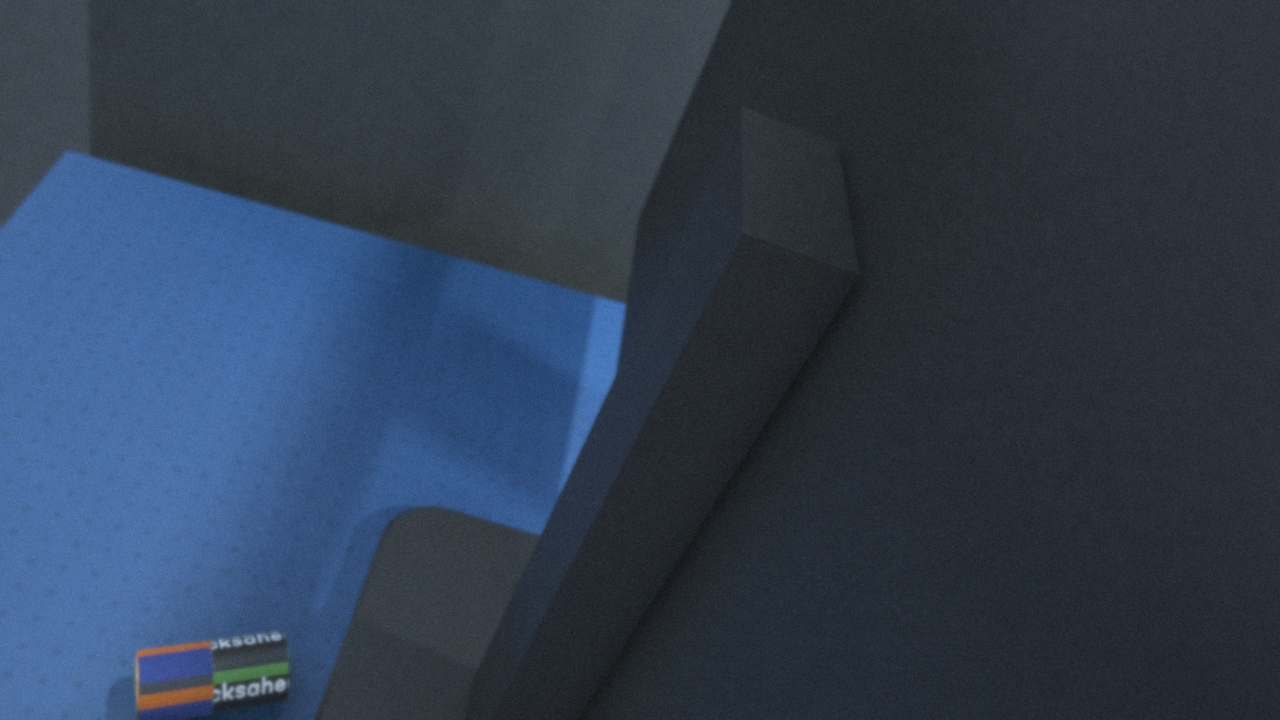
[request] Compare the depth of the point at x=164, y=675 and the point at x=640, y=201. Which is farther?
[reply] The point at x=640, y=201.
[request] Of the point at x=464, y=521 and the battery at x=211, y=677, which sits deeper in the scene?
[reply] The point at x=464, y=521.
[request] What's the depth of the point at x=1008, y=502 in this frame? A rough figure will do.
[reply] 12 centimeters.
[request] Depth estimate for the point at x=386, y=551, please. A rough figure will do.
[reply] 43 centimeters.
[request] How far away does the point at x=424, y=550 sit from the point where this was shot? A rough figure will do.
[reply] 43 centimeters.
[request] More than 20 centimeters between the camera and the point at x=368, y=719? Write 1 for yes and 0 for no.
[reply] 1
